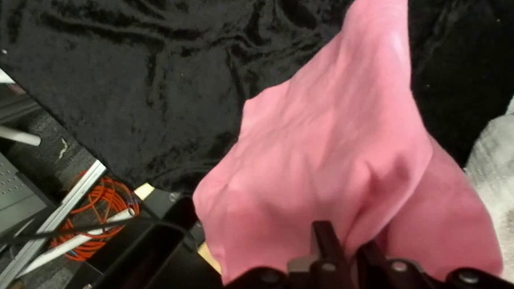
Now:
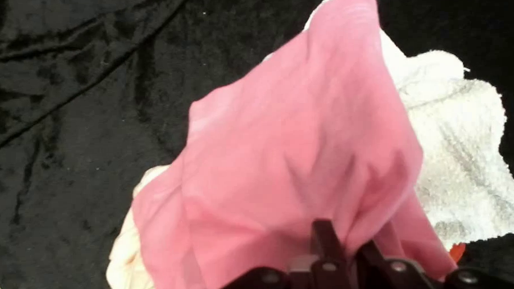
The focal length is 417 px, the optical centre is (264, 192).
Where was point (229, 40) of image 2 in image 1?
[451, 106]
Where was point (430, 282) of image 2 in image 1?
on the gripper
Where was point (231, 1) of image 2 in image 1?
[451, 73]
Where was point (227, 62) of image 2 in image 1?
[449, 125]
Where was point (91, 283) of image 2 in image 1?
out of view
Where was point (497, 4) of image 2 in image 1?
out of view
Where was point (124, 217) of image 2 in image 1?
hidden
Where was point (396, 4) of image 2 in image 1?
out of view
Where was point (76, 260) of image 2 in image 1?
out of view
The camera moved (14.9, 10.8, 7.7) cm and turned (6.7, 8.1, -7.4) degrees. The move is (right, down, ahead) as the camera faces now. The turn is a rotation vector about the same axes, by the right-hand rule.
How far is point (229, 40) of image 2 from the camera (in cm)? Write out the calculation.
In image 1: (451, 106)
Lens distortion: small
Without the rotation = (451, 106) rotated by (-6.7, -8.1, 7.4) degrees = (388, 178)
Disparity in x = 388 - 229 = 159 px
Pixels from centre = 388 - 264 = 124 px
Depth = (focal length · move right - pixels from centre · move ahead) / disparity = (417 · 14.9 - 124 · 7.7) / 159 = (6213.3 - 954.8) / 159 = 5258.5 / 159 = 33.1 cm
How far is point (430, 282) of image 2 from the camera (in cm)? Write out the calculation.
In image 1: it moves with the camera, so can't triangulate
Estimated depth ≈ 12.4 cm
